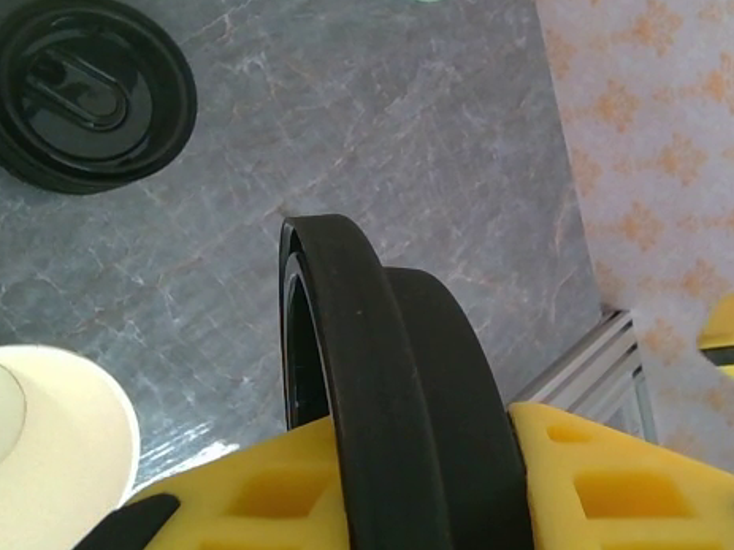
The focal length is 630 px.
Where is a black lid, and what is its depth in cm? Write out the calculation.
Pixel: (80, 91)
Edges: (14, 174), (151, 20)
Apparent span = √((151 − 14)² + (174 − 20)²) = 206 px
Physical span ≈ 9.5 cm
Distance from the camera = focal length × physical span ÷ apparent span = 630 × 9.5 ÷ 206 = 29.1 cm
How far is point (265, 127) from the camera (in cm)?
41.1
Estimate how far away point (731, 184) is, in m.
0.637
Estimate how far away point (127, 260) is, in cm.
34.3
